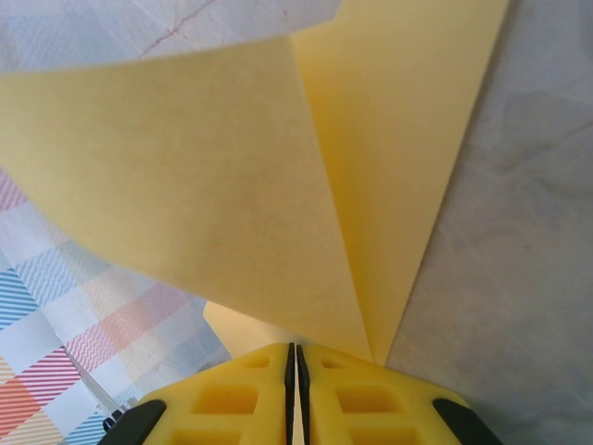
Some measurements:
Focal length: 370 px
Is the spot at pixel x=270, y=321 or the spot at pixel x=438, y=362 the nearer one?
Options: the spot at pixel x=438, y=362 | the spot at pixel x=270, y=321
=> the spot at pixel x=438, y=362
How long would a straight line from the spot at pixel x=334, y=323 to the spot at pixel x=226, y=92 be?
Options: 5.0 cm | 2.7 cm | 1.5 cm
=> 5.0 cm
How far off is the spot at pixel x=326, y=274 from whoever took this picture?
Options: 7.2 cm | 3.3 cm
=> 7.2 cm
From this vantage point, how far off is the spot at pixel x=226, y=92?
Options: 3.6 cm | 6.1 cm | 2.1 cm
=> 6.1 cm
